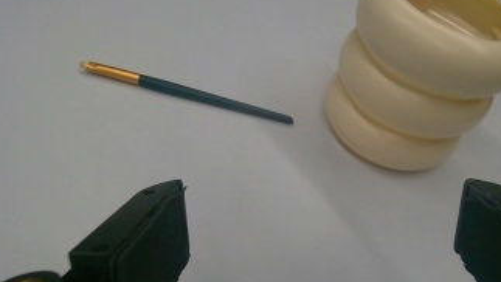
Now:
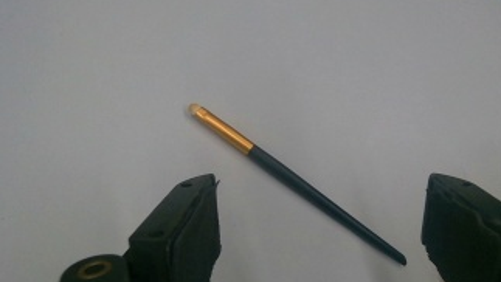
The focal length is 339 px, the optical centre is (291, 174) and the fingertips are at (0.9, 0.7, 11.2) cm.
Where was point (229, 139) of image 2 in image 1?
[119, 75]
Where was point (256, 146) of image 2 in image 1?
[142, 75]
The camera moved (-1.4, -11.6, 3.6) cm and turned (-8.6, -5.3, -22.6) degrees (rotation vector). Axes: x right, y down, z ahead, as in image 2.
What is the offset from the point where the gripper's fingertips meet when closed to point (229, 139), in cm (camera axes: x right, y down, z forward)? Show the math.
Match in image 1: (119, 75)
Lens distortion: small
Without the rotation = (119, 75) rotated by (8.6, 5.3, 22.6) degrees = (208, -33)
Parallax in y = -33 − 139 = -172 px
Pixels from centre = -33 − 174 = -207 px
Depth = (focal length × move down − pixels from centre × move ahead) / parallax = (339 × (-11.6) − (-207) × 3.6) / (-172) = (-3932.4 − (-745.2)) / (-172) = -3187.2 / (-172) = 18.5 cm
Right of the camera = (x − centre x) × depth / focal length = (229 − 291) × 18.5 / 339 = -3.4 cm
Down from the camera = (y − centre y) × depth / focal length = (139 − 174) × 18.5 / 339 = -1.9 cm
From the fingertips = (right, down, depth) − fingertips = (-3.4, -1.9, 18.5) − (0.9, 0.7, 11.2) = (-4.3, -2.6, 7.3) cm
Is that point where the fingertips would close? no
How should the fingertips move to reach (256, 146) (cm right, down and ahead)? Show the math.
Match in image 1: (142, 75)
Lens distortion: small
Without the rotation = (142, 75) rotated by (8.6, 5.3, 22.6) degrees = (229, -25)
Parallax in y = -25 − 146 = -171 px
Pixels from centre = -25 − 174 = -199 px
Depth = (focal length × move down − pixels from centre × move ahead) / parallax = (339 × (-11.6) − (-199) × 3.6) / (-171) = (-3932.4 − (-716.4)) / (-171) = -3216 / (-171) = 18.8 cm
Right of the camera = (x − centre x) × depth / focal length = (256 − 291) × 18.8 / 339 = -1.9 cm
Down from the camera = (y − centre y) × depth / focal length = (146 − 174) × 18.8 / 339 = -1.6 cm
From the fingertips = (right, down, depth) − fingertips = (-1.9, -1.6, 18.8) − (0.9, 0.7, 11.2) = (-2.8, -2.3, 7.6) cm
Is that point where the fingertips would close? no
